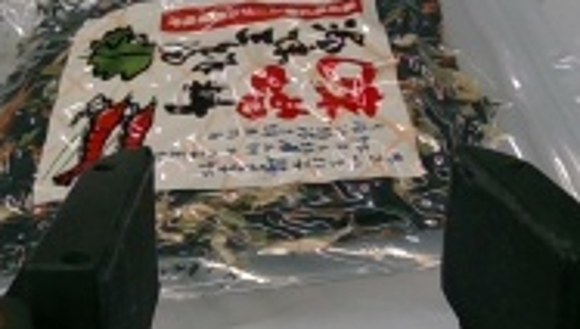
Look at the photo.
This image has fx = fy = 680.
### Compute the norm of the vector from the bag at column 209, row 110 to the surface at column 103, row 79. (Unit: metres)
0.044 m

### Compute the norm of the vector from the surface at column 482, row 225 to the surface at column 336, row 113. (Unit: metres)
0.130 m

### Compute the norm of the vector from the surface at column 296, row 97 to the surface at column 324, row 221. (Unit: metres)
0.051 m

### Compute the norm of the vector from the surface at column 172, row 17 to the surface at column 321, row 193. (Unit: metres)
0.104 m

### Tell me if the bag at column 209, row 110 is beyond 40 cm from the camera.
Nope

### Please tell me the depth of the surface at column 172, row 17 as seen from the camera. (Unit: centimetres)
25.7 cm

